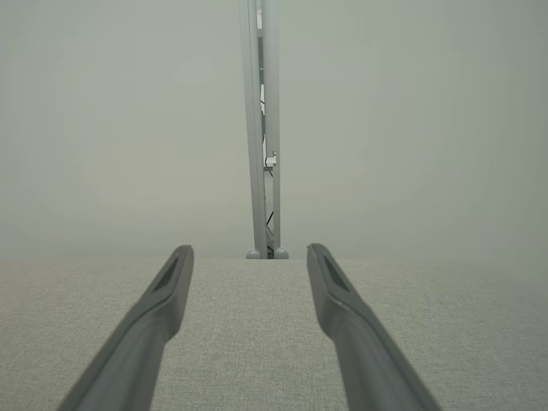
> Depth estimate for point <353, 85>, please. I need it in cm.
Approx. 60.8 centimetres
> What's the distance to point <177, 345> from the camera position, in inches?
Approx. 10.6 inches
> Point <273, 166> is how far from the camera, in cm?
Approx. 66.8 centimetres
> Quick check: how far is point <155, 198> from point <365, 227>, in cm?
Approx. 52.3 centimetres
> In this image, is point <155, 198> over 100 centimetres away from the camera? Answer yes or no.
No
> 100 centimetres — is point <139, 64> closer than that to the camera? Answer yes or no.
Yes
